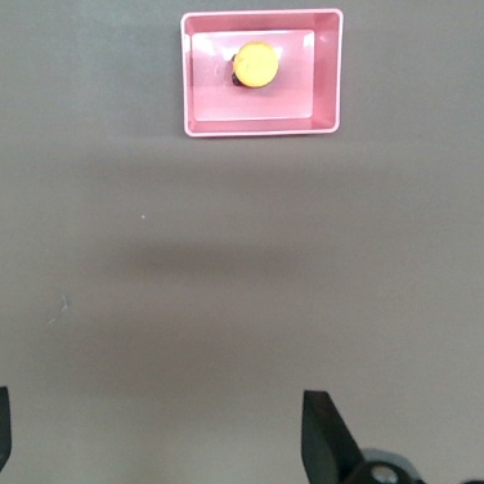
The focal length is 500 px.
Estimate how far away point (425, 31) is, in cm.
51.1
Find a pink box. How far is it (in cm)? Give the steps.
Pixel: (261, 17)
Edges: (261, 10), (265, 135)
Apparent span = √((265 − 261)² + (135 − 10)²) = 125 px
True span ≈ 11.5 cm
Depth = focal length × true span / apparent span = 500 × 11.5 / 125 = 46.0 cm
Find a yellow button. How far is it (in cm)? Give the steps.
Pixel: (255, 65)
Edges: (256, 41), (256, 88)
Apparent span = 88 − 41 = 47 px
True span ≈ 4.0 cm
Depth = focal length × true span / apparent span = 500 × 4.0 / 47 = 42.6 cm
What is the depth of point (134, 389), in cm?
61.5
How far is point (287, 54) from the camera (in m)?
0.51
